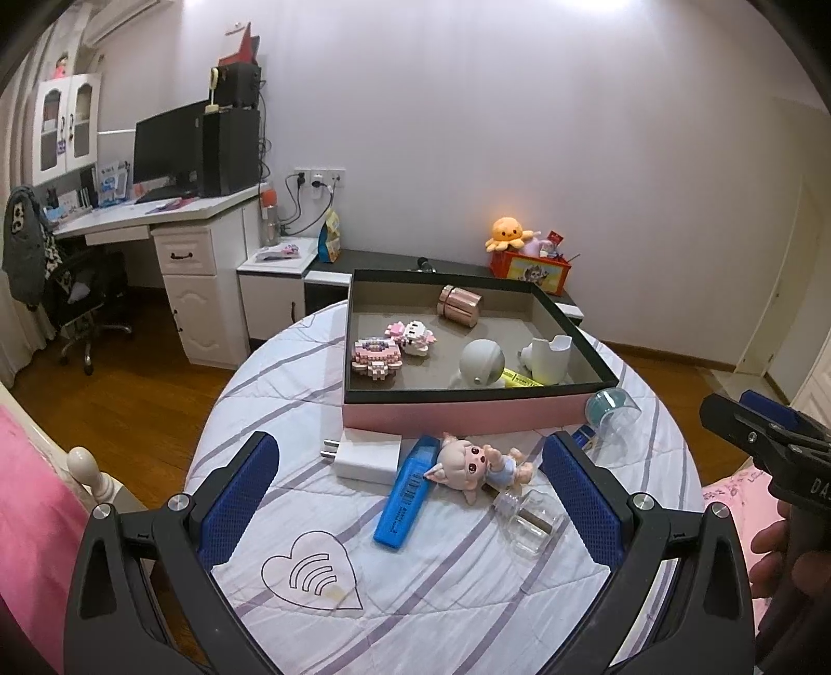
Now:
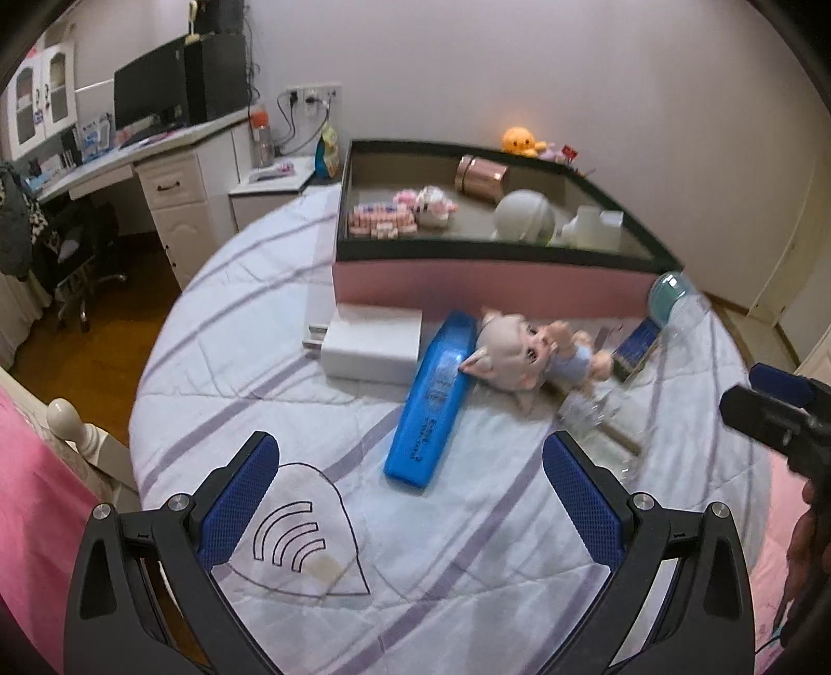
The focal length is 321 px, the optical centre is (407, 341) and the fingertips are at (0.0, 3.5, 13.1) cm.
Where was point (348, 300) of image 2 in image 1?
[352, 426]
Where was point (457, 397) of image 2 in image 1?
[422, 494]
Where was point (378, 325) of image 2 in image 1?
[372, 447]
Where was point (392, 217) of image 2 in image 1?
[384, 356]
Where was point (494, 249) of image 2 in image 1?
[454, 394]
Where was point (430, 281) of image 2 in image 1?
[408, 415]
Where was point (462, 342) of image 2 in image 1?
[428, 457]
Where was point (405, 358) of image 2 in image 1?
[389, 469]
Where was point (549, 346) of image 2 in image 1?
[485, 462]
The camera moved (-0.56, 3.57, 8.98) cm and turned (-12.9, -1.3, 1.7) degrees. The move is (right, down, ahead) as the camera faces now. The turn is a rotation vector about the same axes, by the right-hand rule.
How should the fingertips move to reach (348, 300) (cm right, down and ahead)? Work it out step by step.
Match in image 1: (352, 426)
Lens distortion: too large to triangulate
Estimated depth ~ 18.2 cm
Right of the camera = (x - centre x) * depth / focal length = (348 - 407) * 18.2 / 321 = -3.3 cm
Down from the camera = (y - centre y) * depth / focal length = (300 - 341) * 18.2 / 321 = -2.3 cm
From the fingertips = (right, down, depth) - fingertips = (-3.3, -2.3, 18.2) - (0.0, 3.5, 13.1) = (-3.3, -5.8, 5.1) cm
Between the fingers? no
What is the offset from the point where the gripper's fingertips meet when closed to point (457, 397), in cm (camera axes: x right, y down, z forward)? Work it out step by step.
Match in image 1: (422, 494)
Lens distortion: small
With the camera's turn undone = (422, 494) rotated by (12.9, 1.3, -1.7) degrees = (431, 412)
Disparity in x = 431 - 457 = -26 px
Pixels from centre = 431 - 407 = 24 px
Depth = (focal length * move right - pixels from centre * move ahead) / disparity = (321 * (-0.56) - 24 * 8.98) / (-26) = (-179.76 - 215.52) / (-26) = -395.28 / (-26) = 15.2 cm
Right of the camera = (x - centre x) * depth / focal length = (457 - 407) * 15.2 / 321 = 2.4 cm
Down from the camera = (y - centre y) * depth / focal length = (397 - 341) * 15.2 / 321 = 2.7 cm
From the fingertips = (right, down, depth) - fingertips = (2.4, 2.7, 15.2) - (0.0, 3.5, 13.1) = (2.4, -0.8, 2.1) cm
Between the fingers? no
